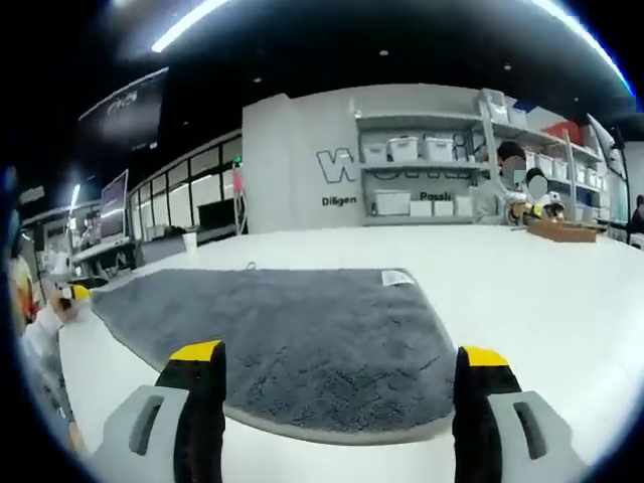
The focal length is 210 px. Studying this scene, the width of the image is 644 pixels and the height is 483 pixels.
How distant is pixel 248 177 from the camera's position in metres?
2.760

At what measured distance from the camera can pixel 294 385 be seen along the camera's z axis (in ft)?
0.485

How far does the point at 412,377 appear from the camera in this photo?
14.1 centimetres

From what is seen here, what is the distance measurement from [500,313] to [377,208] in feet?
7.184

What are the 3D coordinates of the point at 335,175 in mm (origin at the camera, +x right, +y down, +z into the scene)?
(20, -1001, 2701)

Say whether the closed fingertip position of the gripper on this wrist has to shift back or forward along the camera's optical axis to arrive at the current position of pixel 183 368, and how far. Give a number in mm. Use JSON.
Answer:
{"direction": "back", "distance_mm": 58}

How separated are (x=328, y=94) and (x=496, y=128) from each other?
228.9cm

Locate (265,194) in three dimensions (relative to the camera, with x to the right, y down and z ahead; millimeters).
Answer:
(-970, -795, 2816)

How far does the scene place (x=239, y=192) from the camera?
2682 mm

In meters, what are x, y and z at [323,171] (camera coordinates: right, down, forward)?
(-0.142, -1.069, 2.719)

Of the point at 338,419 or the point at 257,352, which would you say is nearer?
the point at 338,419

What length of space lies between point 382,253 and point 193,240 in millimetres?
842

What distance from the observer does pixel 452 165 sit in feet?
5.799

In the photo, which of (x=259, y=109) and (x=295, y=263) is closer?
(x=295, y=263)

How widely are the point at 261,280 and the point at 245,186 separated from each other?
2839 millimetres

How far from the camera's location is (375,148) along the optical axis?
2.078m

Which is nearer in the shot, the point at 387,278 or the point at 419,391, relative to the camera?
the point at 419,391

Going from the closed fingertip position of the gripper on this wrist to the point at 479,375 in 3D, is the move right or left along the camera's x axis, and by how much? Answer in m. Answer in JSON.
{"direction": "right", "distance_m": 0.057}

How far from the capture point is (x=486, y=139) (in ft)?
5.199

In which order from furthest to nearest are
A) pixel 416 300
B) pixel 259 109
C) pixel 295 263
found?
1. pixel 259 109
2. pixel 295 263
3. pixel 416 300

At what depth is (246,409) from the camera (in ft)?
0.390

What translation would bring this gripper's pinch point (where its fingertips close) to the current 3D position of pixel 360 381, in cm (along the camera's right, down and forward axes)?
(1.0, 5.0, 2.0)

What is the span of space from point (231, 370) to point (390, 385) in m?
0.143

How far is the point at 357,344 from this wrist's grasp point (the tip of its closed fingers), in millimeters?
82

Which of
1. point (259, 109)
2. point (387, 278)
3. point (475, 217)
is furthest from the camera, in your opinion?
point (259, 109)

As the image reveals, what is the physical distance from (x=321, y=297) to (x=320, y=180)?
2655mm

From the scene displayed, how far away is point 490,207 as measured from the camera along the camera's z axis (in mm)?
1076
